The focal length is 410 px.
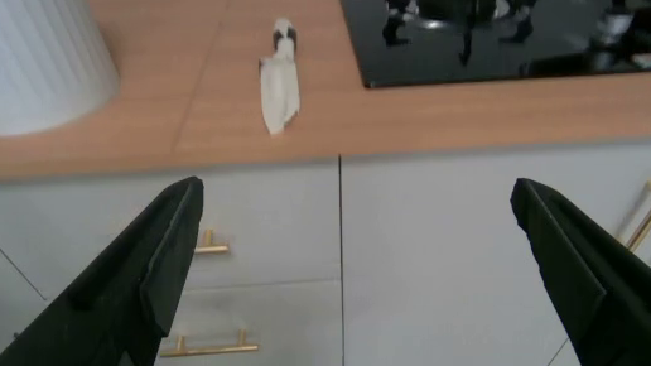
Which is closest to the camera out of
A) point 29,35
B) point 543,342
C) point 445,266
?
point 29,35

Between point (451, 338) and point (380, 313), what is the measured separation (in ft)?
0.588

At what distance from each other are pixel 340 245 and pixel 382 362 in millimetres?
396

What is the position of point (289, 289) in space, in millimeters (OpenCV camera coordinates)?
(-49, 144, 552)

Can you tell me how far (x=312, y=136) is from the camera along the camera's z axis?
0.398 metres

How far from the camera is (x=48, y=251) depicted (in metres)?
0.461

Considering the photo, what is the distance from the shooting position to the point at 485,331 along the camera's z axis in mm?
702

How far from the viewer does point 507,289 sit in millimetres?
598

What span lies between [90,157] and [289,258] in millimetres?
240

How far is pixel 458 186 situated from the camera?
42.4 centimetres

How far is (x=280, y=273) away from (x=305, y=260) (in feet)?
0.136

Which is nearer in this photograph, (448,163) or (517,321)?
(448,163)

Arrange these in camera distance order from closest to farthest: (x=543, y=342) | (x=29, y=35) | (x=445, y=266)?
1. (x=29, y=35)
2. (x=445, y=266)
3. (x=543, y=342)

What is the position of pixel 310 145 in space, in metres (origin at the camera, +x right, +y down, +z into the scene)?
(-0.014, -0.034, 0.389)

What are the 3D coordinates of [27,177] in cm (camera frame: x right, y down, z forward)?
(-27.6, -0.5, 38.2)

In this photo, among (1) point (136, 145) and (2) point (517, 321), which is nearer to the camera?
(1) point (136, 145)

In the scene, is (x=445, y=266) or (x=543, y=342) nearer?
(x=445, y=266)

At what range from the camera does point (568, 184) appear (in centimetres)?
43.9

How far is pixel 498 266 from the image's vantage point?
54.9cm

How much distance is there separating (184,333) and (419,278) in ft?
1.189

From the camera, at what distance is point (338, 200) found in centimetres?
43.2

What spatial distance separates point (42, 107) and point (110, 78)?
8.0 cm

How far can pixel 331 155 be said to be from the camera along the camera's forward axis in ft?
1.257
